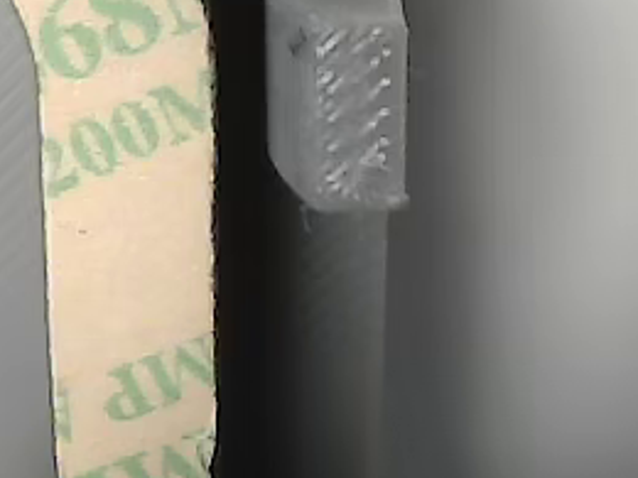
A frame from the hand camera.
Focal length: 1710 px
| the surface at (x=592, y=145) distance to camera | 7 in |
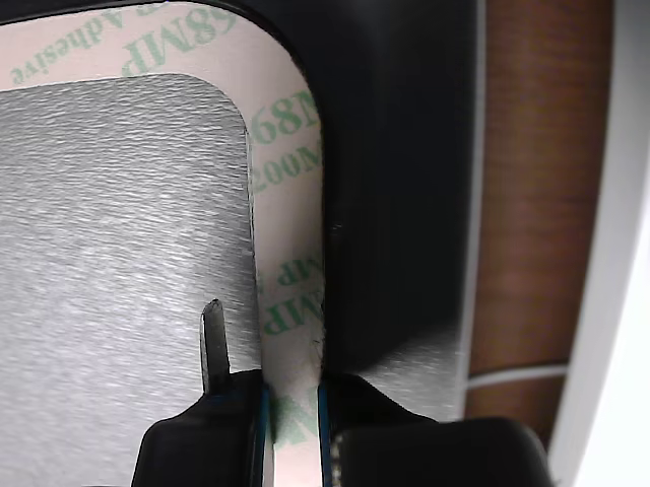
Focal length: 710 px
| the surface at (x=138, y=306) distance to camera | 5 in |
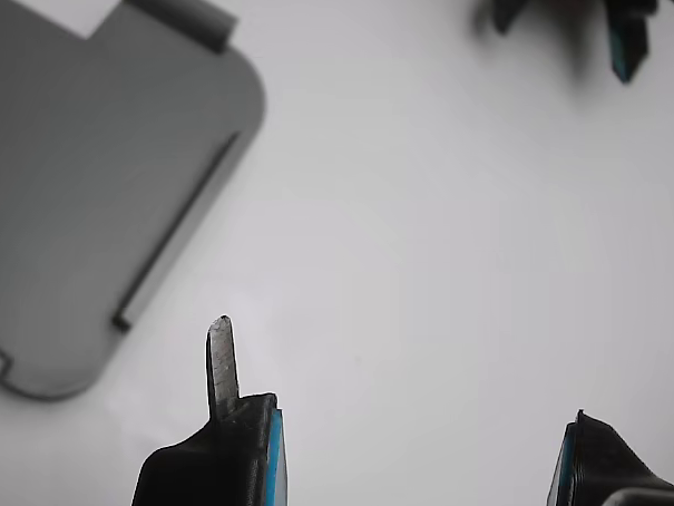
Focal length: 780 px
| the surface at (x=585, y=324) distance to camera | 16 in |
